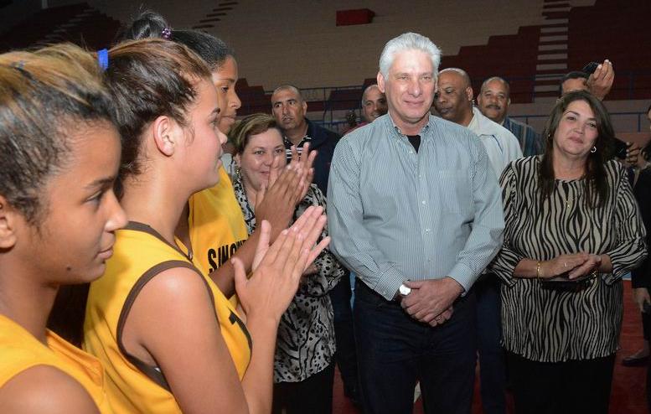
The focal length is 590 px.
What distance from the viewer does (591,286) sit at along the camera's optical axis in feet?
8.21

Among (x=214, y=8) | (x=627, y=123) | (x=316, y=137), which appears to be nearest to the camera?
(x=316, y=137)

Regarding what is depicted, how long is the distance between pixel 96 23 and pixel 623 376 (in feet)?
61.5

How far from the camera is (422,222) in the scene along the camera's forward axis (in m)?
2.39

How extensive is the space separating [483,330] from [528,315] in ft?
1.90

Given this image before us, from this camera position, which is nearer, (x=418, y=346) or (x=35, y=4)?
(x=418, y=346)

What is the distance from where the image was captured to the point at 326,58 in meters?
15.6

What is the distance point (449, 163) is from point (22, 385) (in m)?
1.99

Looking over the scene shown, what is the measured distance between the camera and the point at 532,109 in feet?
38.7

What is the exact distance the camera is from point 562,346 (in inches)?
99.0

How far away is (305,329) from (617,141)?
103 inches

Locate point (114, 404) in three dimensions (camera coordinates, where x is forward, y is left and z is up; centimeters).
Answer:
(114, 41, -38)

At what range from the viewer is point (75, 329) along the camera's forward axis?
114cm

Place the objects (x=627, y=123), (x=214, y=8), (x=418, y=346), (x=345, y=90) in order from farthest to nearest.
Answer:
(x=214, y=8)
(x=345, y=90)
(x=627, y=123)
(x=418, y=346)

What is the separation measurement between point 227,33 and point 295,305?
1616 centimetres

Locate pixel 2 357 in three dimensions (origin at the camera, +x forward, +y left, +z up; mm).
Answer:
(729, 398, -185)

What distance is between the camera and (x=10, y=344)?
759mm

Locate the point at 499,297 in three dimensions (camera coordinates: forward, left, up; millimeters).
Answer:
(3137, -924, -478)

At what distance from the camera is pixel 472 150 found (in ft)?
8.25

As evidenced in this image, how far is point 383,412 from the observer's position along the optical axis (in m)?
2.41

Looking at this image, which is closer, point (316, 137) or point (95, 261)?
point (95, 261)

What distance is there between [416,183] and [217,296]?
144 centimetres

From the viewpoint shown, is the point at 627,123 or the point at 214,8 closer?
the point at 627,123
